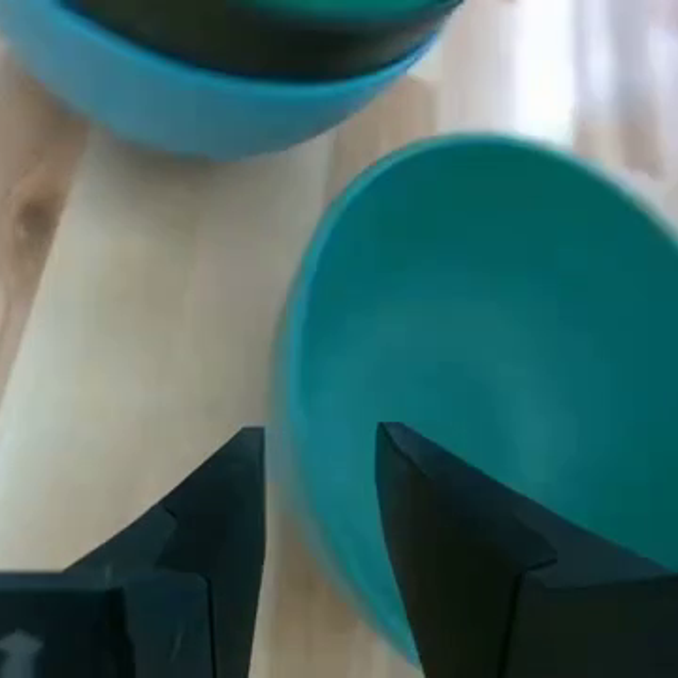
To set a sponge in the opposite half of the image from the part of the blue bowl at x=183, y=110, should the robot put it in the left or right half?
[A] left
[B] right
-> [B] right
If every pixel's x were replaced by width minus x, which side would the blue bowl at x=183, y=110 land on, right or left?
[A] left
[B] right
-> [B] right
